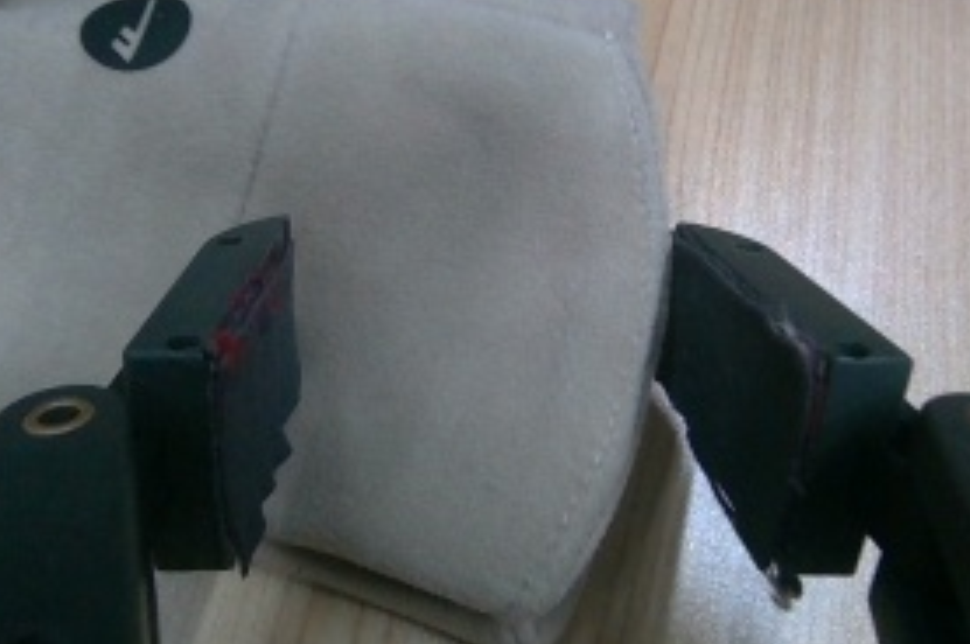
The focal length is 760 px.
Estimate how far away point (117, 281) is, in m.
0.104
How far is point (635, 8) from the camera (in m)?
0.142
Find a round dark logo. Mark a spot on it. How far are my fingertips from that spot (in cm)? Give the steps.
Where the fingertips would meet: at (474, 306), depth ≈ 11.4 cm
Round dark logo: at (134, 33), depth ≈ 12.0 cm
Forward = object depth - fingertip depth = 12.0 - 11.4 = 0.6 cm
Right of the fingertips ≈ -5.3 cm
Down from the fingertips ≈ -4.3 cm
Distance = sqrt(forward^2 + right^2 + down^2) = sqrt(0.6^2 + (-5.3)^2 + (-4.3)^2) = 6.9 cm
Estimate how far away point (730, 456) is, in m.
0.081
